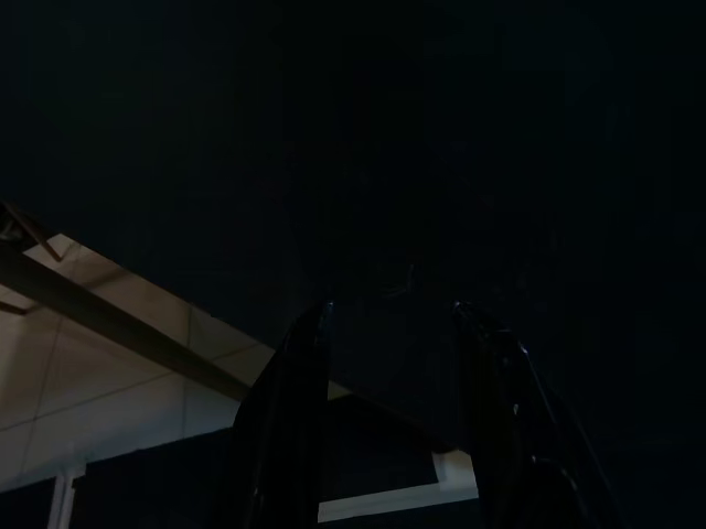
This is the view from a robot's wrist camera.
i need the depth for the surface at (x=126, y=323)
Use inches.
approx. 27.3 in
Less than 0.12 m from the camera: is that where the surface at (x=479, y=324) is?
yes
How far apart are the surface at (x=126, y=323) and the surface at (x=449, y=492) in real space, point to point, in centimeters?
approx. 60.6 cm
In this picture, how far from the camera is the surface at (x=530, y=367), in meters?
approx. 0.081 m
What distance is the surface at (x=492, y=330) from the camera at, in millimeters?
approx. 91 mm
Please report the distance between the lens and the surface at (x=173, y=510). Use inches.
approx. 36.5 in
